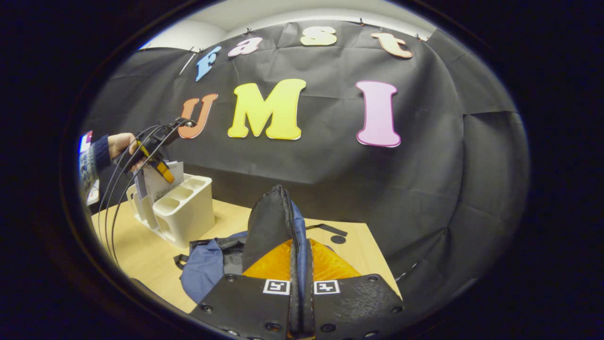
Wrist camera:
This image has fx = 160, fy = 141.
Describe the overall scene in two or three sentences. A fisheye view shows a light wooden table in front of black sheeting decorated with large colourful letters. On the left, a hand holds a dark device with cables above a white container with several compartments. A blue and grey fabric item lies on the table, and a dark gripper with orange parts fills the bottom centre.
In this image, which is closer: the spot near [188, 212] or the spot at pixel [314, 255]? spot at pixel [314, 255]
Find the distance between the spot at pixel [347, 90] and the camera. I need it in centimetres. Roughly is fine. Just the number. 47
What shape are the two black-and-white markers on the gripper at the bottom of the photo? They are square.
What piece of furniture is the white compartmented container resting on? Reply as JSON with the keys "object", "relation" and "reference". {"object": "white compartmented container", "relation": "on", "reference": "wooden table"}
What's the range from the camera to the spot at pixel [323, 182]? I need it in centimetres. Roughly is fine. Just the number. 56
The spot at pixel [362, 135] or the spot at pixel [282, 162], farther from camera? spot at pixel [282, 162]
